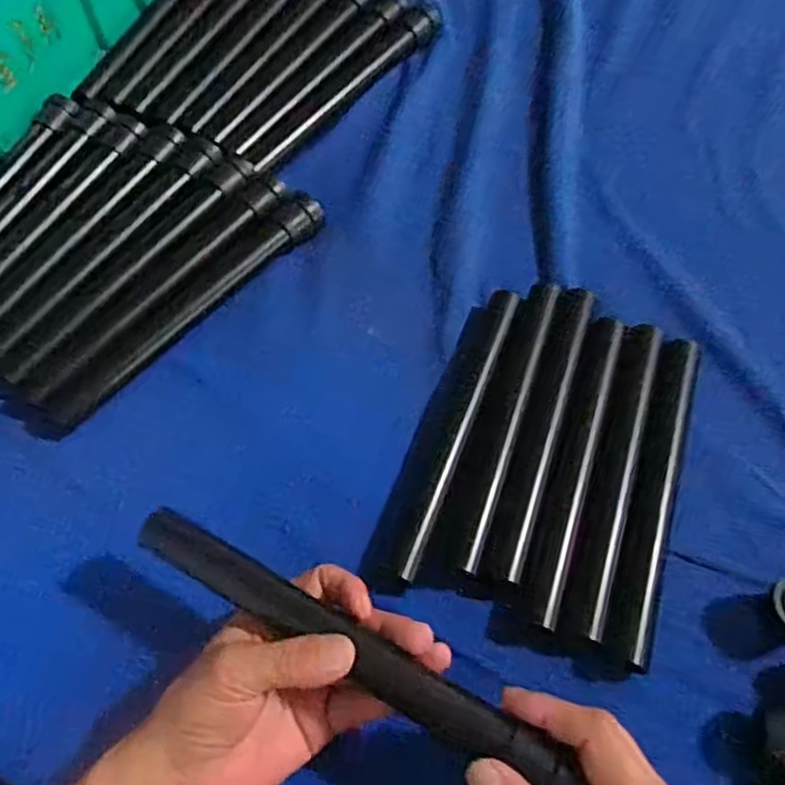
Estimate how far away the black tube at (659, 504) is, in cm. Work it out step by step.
Edge pixels: (680, 338), (625, 668)
True size: about 21.3 cm
Apparent size = sqrt((680 - 625)^2 + (668 - 338)^2) = 335 px
Focal length: about 690 px
Depth = focal length * true size / apparent size = 690 * 21.3 / 335 = 43.9 cm
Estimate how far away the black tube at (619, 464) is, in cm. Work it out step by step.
Edge pixels: (643, 326), (579, 636)
True size: about 20.2 cm
Apparent size = sqrt((643 - 579)^2 + (636 - 326)^2) = 317 px
Depth = focal length * true size / apparent size = 690 * 20.2 / 317 = 44.0 cm
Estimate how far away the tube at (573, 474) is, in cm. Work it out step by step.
Edge pixels: (605, 317), (535, 625)
True size: about 20.4 cm
Apparent size = sqrt((605 - 535)^2 + (625 - 317)^2) = 316 px
Depth = focal length * true size / apparent size = 690 * 20.4 / 316 = 44.5 cm
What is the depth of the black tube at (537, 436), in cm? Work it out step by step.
Edge pixels: (576, 289), (499, 583)
True size: about 20.2 cm
Apparent size = sqrt((576 - 499)^2 + (583 - 289)^2) = 304 px
Depth = focal length * true size / apparent size = 690 * 20.2 / 304 = 45.8 cm
